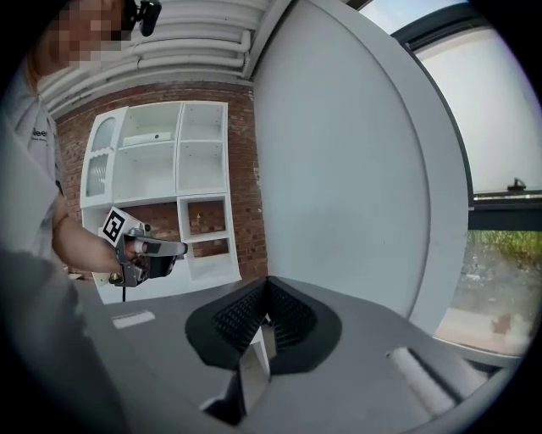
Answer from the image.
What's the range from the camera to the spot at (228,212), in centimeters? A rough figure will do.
72 cm

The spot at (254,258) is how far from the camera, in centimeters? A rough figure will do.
110 cm

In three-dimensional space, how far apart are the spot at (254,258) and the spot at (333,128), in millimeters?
1067 mm

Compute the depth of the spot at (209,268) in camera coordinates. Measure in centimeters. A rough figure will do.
78 cm

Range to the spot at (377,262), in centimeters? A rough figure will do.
31 cm

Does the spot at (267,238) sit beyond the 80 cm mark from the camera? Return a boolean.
True

